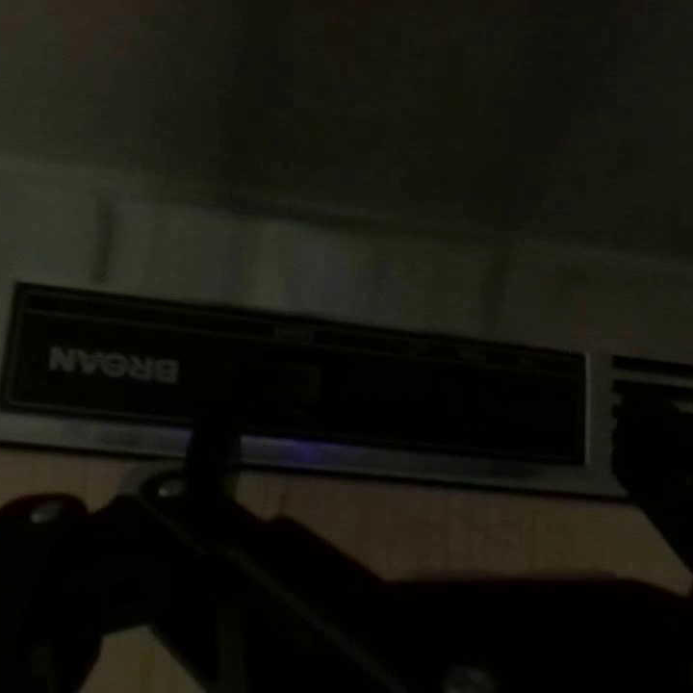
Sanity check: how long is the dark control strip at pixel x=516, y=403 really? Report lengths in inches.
Looks like 5.7 inches.
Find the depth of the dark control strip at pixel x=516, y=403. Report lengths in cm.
Maybe 18.1 centimetres.
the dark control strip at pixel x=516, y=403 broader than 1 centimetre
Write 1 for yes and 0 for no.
1
